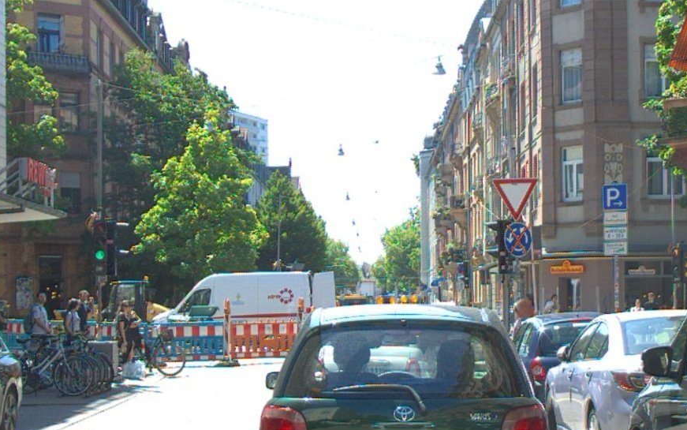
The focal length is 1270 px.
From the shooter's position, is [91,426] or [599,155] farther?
[599,155]

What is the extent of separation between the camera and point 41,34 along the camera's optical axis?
61.3 metres

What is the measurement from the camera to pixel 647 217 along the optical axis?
47.6m

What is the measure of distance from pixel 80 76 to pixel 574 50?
24.1m

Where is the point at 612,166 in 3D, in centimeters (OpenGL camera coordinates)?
(1009, 171, -4751)

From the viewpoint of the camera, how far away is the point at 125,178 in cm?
5896

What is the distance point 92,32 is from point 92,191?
7.32 metres

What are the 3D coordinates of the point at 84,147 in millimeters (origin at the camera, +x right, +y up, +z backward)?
(-12090, 2961, -60383)

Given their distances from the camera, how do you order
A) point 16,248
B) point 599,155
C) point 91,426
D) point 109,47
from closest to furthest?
point 91,426, point 599,155, point 16,248, point 109,47

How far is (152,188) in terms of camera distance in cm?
6241

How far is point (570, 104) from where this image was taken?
4882cm

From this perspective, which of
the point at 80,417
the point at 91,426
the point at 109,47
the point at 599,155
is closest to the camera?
the point at 91,426

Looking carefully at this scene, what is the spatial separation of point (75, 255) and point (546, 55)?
24.8m

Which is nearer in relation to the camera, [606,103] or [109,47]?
[606,103]

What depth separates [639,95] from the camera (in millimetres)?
47832

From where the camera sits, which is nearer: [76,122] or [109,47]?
[76,122]

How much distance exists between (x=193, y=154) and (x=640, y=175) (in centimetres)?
1909

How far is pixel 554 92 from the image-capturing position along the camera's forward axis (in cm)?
4919

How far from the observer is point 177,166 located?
5333 cm

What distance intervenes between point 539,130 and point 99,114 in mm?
24592

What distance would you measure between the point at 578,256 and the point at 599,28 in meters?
8.29

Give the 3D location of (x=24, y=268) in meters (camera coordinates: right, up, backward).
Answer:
(-14.79, -2.38, -59.69)

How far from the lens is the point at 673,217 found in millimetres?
47446
